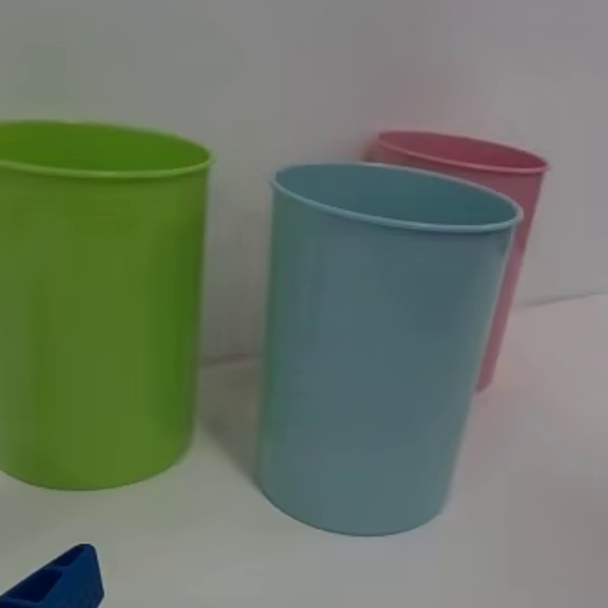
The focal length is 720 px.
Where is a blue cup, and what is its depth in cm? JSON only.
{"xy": [378, 323], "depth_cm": 42.4}
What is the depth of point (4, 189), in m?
0.403
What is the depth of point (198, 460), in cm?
55.2
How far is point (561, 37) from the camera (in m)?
0.772
